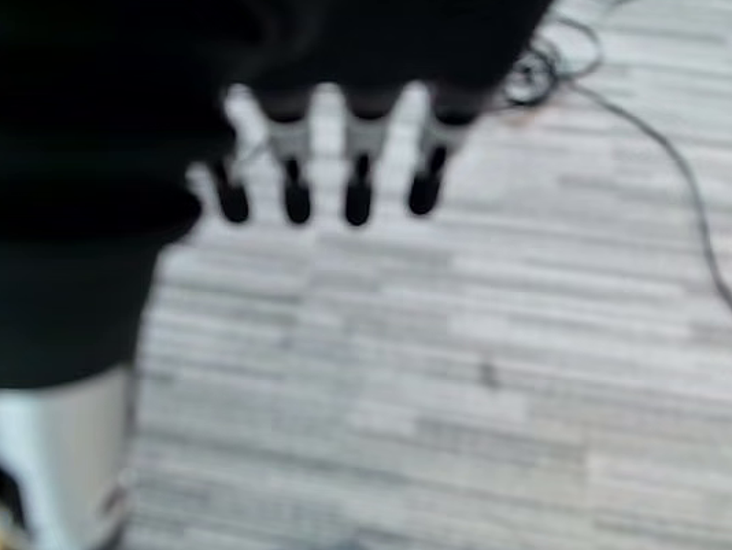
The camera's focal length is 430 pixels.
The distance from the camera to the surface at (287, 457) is 53.1 cm.
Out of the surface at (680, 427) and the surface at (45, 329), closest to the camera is the surface at (45, 329).
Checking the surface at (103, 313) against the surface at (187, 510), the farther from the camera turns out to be the surface at (187, 510).
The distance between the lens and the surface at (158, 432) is 54.2 cm.
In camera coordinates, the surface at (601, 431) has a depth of 55.4 cm.
